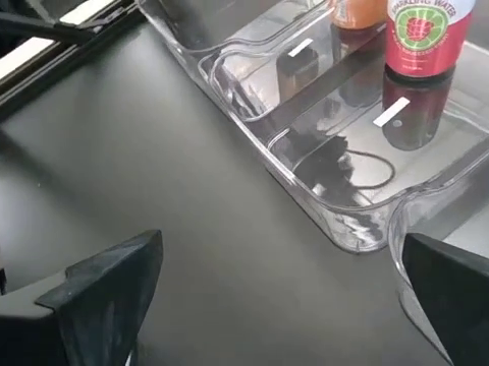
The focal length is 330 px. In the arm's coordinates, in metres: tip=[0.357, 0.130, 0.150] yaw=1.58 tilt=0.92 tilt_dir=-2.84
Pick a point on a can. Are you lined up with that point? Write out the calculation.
Can: at (427, 21)
Spot straight below the gripper: (343, 311)
Gap right in the picture ≈ 0.097 m
Gap up in the picture ≈ 0.200 m
Picture right, in the arm's axes = (cos(yaw), sin(yaw)) = (cos(1.58), sin(1.58)) = (-0.009, 1.000)
Picture up, in the arm's axes = (-sin(yaw), cos(yaw)) = (-1.000, -0.009)
Move = gap right × picture right + gap up × picture up = 0.097 × (-0.009, 1.000) + 0.200 × (-1.000, -0.009) = (-0.201, 0.095) m
Target = tip + move = (0.357, 0.130) + (-0.201, 0.095) = (0.156, 0.225) m
Distance to move = √((-0.201)² + 0.095²) = 0.222 m
Lined up (within 0.02 m)? 0.222 ≥ 0.02, so no
